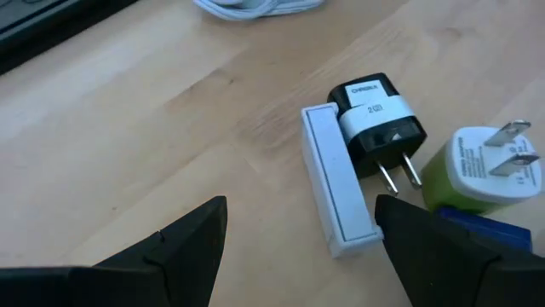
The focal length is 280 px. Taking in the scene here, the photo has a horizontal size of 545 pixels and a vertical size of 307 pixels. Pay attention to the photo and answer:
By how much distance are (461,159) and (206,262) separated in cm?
10.1

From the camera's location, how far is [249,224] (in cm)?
13.8

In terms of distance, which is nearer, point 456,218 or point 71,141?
point 456,218

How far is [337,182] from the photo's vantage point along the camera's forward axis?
0.11 m

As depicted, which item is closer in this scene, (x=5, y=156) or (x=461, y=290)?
(x=461, y=290)

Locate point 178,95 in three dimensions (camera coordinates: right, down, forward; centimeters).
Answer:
(-6.3, -4.0, 18.0)

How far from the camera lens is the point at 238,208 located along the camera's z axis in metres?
0.14

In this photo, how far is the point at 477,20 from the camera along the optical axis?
0.18 metres

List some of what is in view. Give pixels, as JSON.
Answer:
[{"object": "white band", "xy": [376, 121]}]

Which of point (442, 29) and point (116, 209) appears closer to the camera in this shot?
point (116, 209)

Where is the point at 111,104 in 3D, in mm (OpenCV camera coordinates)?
(-108, -35, 182)

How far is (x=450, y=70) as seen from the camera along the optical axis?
0.17 metres

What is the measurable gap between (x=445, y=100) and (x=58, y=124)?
243 millimetres

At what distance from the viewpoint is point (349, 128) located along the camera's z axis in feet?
0.40

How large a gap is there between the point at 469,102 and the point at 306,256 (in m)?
0.13

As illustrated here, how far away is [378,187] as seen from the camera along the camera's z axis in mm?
140

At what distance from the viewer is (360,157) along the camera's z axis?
0.12 m

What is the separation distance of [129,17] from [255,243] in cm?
20.9
